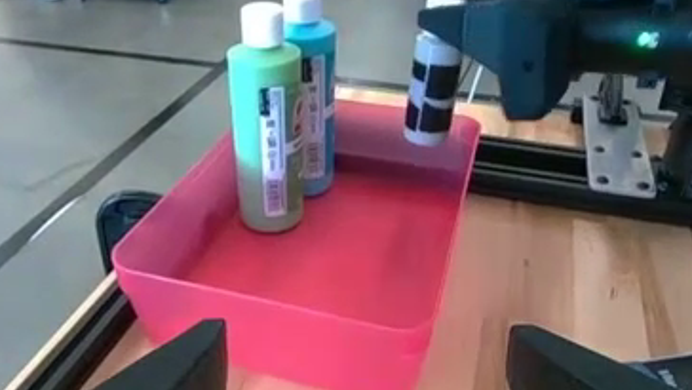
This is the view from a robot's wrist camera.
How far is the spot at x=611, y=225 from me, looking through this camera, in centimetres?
49.4cm or so.

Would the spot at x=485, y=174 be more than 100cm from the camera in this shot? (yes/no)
no

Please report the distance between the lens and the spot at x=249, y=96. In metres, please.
I'd estimate 0.411m.

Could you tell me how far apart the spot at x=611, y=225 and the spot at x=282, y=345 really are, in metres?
Approximately 0.299m.

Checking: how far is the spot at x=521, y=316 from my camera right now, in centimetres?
It's 40.4cm away.

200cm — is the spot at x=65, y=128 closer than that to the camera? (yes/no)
no

